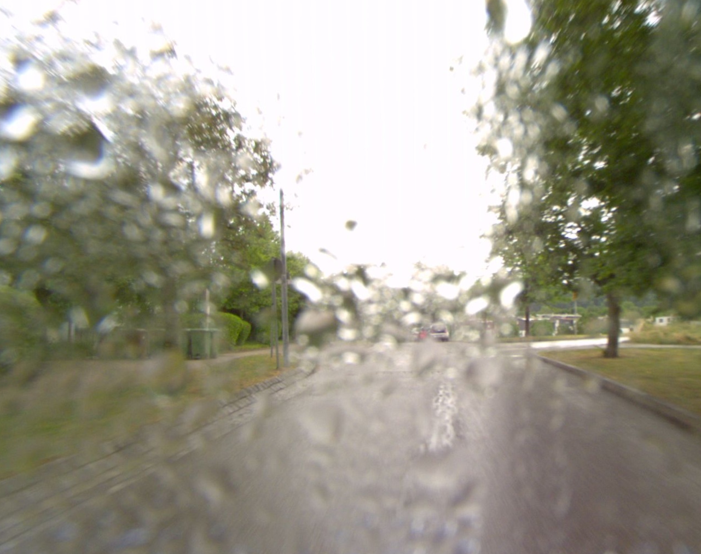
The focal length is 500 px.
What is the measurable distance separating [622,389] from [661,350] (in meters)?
8.43

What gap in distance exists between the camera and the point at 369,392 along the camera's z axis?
410 inches

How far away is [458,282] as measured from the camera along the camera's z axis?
48768 mm

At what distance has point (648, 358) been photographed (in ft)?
43.8

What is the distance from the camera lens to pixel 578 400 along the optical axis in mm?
8158

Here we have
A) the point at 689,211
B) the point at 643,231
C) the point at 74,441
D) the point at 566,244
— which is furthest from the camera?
the point at 566,244

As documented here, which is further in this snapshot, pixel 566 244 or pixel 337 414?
pixel 566 244

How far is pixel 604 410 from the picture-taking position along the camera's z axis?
7.19 m

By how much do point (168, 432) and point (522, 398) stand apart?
5.76m

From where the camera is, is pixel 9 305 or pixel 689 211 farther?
pixel 9 305

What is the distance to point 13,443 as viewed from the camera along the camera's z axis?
6.21m

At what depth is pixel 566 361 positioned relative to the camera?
552 inches

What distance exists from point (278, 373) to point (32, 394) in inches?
188

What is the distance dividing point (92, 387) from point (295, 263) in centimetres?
2593

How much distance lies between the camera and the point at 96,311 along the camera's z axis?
33.5 metres

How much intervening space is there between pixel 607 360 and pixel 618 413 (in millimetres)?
7304

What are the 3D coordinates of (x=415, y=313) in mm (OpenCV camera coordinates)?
(9122, 4782, 64910)

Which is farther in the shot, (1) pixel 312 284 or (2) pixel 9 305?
(1) pixel 312 284

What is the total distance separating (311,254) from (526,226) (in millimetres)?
48344

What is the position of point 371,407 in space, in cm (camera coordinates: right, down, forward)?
(46, 231, 873)

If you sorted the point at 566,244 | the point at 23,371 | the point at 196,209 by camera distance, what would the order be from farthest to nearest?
1. the point at 566,244
2. the point at 23,371
3. the point at 196,209

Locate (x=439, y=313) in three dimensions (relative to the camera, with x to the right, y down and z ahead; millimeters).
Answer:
(10034, 3943, 52429)

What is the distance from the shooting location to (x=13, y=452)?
5.89m
